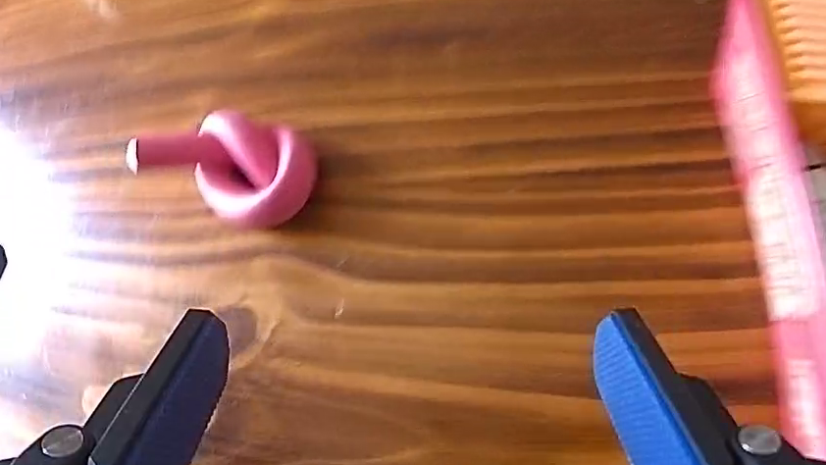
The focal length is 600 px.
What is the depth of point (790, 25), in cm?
16.7
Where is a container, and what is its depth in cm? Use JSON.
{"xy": [762, 150], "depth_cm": 17.3}
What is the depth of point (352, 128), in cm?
25.9
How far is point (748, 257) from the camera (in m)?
0.190
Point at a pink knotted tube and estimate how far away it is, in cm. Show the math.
Position in the image: (255, 173)
Opposite edges: (208, 204), (238, 113)
Apparent size = √((238 − 208)² + (204 − 113)²) = 96 px
Physical size ≈ 4.1 cm
Distance = focal length × physical size ÷ apparent size = 600 × 4.1 ÷ 96 = 25.6 cm
